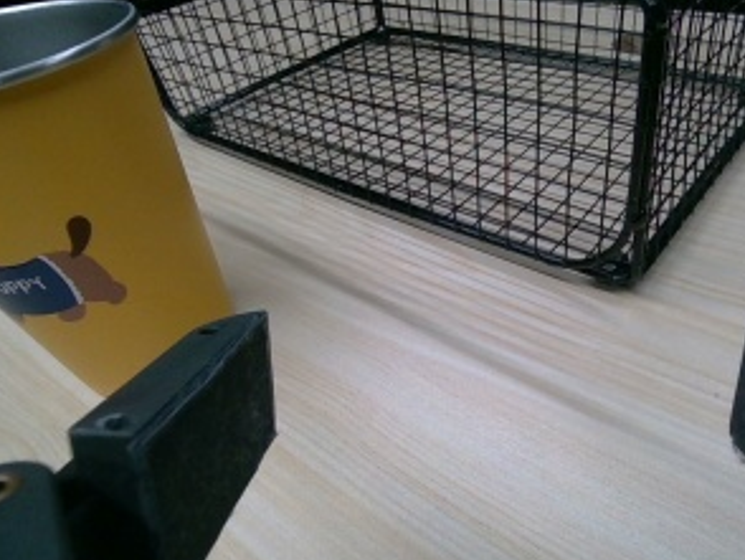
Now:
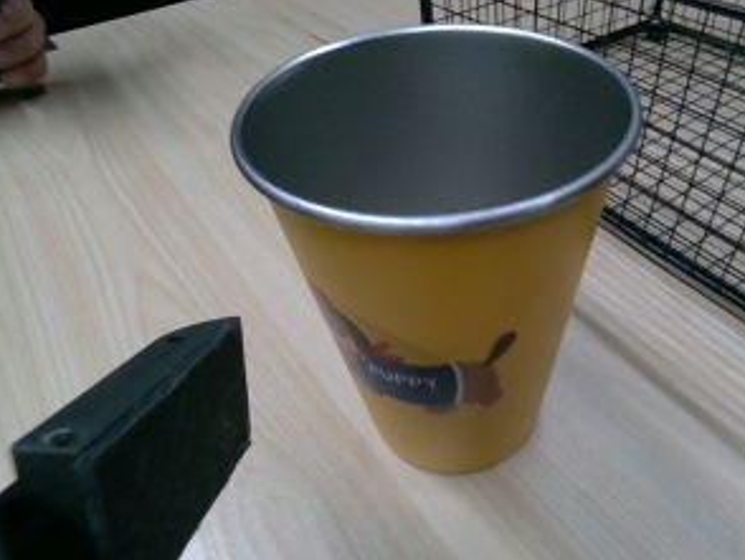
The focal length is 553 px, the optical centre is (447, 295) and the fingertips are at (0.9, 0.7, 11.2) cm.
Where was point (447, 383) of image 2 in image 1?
[54, 281]
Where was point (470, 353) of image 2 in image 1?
[52, 244]
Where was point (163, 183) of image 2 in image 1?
out of view
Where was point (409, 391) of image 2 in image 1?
[30, 299]
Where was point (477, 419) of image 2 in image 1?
[118, 320]
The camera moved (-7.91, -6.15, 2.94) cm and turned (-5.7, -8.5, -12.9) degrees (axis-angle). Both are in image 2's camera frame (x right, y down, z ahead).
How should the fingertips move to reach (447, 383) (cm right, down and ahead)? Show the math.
In image 1: (54, 281)
Lens distortion: small
With the camera's turn undone = (54, 281) rotated by (5.7, 8.5, 12.9) degrees = (179, 157)
Disparity in x = 179 - 447 = -268 px
Pixels from centre = 179 - 447 = -268 px
Depth = (focal length · move right - pixels from centre · move ahead) / disparity = (553 · (-7.91) - (-268) · 2.94) / (-268) = (-4374.23 - (-787.92)) / (-268) = -3586.31 / (-268) = 13.4 cm
Right of the camera = (x - centre x) · depth / focal length = (447 - 447) · 13.4 / 553 = 0.0 cm
Down from the camera = (y - centre y) · depth / focal length = (383 - 295) · 13.4 / 553 = 2.1 cm
From the fingertips = (right, down, depth) - fingertips = (0.0, 2.1, 13.4) - (0.9, 0.7, 11.2) = (-0.9, 1.4, 2.2) cm
Would closing now pinch that exact spot? no
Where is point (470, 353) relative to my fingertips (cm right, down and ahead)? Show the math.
In image 1: (52, 244)
Lens distortion: small
With the camera's turn undone = (52, 244) rotated by (5.7, 8.5, 12.9) degrees = (183, 122)
Disparity in x = 183 - 470 = -287 px
Pixels from centre = 183 - 447 = -264 px
Depth = (focal length · move right - pixels from centre · move ahead) / disparity = (553 · (-7.91) - (-264) · 2.94) / (-287) = (-4374.23 - (-776.16)) / (-287) = -3598.07 / (-287) = 12.5 cm
Right of the camera = (x - centre x) · depth / focal length = (470 - 447) · 12.5 / 553 = 0.5 cm
Down from the camera = (y - centre y) · depth / focal length = (353 - 295) · 12.5 / 553 = 1.3 cm
From the fingertips = (right, down, depth) - fingertips = (0.5, 1.3, 12.5) - (0.9, 0.7, 11.2) = (-0.4, 0.6, 1.3) cm
Would closing now pinch that exact spot? maybe
